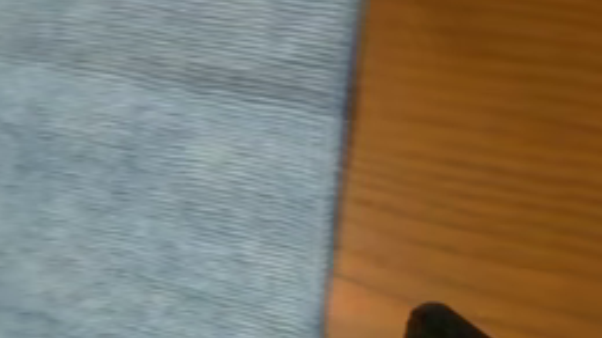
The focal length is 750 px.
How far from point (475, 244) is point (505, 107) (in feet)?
0.134

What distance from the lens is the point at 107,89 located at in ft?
0.739

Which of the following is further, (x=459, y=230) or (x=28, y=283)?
(x=28, y=283)

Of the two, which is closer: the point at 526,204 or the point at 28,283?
the point at 526,204

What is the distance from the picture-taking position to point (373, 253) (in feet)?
0.764

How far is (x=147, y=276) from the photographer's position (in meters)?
0.245

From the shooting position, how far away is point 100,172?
235mm

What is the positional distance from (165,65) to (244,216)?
5.2 cm

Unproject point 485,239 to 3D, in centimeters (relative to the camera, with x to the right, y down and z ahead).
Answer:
(5.1, 1.9, 22.8)

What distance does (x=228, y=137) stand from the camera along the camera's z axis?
0.227m

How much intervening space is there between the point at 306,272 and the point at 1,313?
109 mm

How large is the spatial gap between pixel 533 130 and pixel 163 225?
0.112m

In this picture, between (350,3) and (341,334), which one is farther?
(341,334)

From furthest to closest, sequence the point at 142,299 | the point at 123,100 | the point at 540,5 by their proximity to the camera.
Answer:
the point at 142,299, the point at 123,100, the point at 540,5

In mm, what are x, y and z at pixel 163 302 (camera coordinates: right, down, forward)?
(-45, 43, 247)

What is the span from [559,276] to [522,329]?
1.9 centimetres

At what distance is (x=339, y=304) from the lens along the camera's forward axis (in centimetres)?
23.9

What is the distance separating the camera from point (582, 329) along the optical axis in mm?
233

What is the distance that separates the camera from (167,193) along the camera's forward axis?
0.235 meters

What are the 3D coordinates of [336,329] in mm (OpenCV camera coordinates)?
(10, 49, 242)

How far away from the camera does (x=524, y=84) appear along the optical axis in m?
0.212

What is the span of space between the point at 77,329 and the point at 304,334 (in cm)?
7.7

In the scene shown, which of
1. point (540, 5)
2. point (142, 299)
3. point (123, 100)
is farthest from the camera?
point (142, 299)
